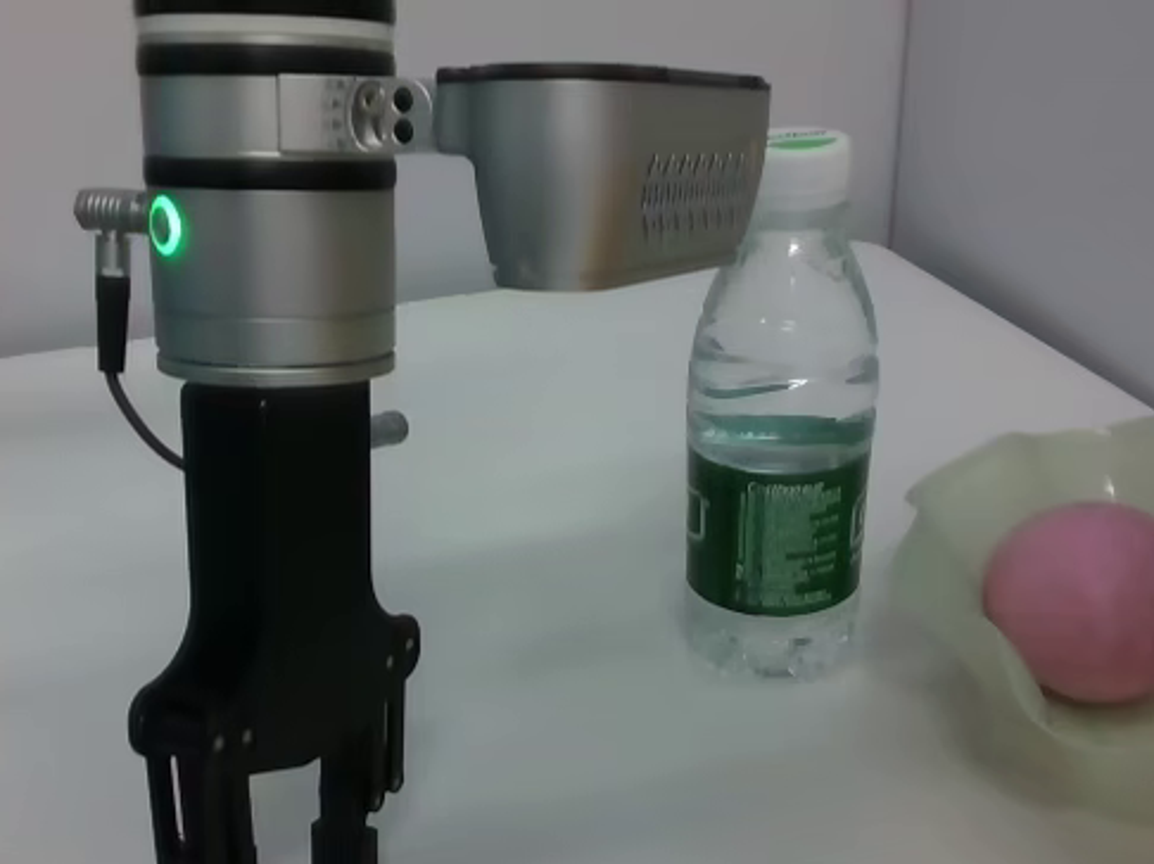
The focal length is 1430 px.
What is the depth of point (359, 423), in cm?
34.6
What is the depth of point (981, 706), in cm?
48.8
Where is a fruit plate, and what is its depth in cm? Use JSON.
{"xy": [1138, 760], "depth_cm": 39.8}
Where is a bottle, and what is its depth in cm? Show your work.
Position in the image: (784, 350)
Opposite edges: (780, 675), (786, 131)
Apparent size = √((786 - 780)² + (675 - 131)²) = 544 px
Actual size ≈ 18.0 cm
Distance from the camera = focal length × actual size / apparent size = 1430 × 18.0 / 544 = 47.3 cm
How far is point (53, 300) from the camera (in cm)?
81.4
